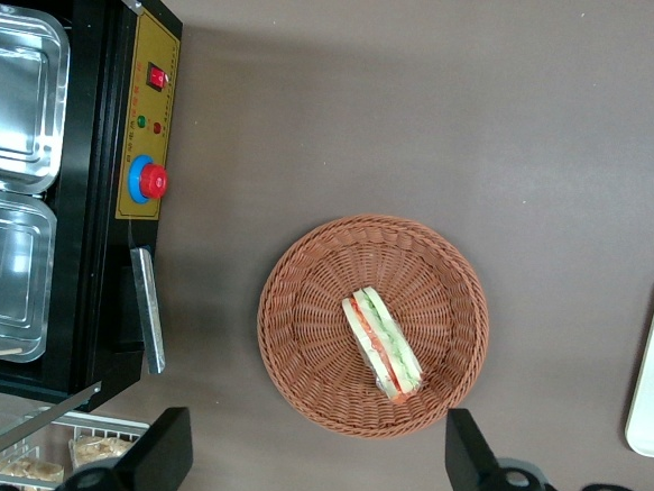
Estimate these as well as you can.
(1) From the tips of the fingers, how far forward along the approach axis is the sandwich at x=387, y=353? No need to be exact. Tell me briefly.
Solution: Close to 0.34 metres.
(2) Looking at the image, how far left or right of the fingertips is the sandwich at x=387, y=353? No need to be exact. Tell me briefly.
Solution: Looks like 0.05 metres right.
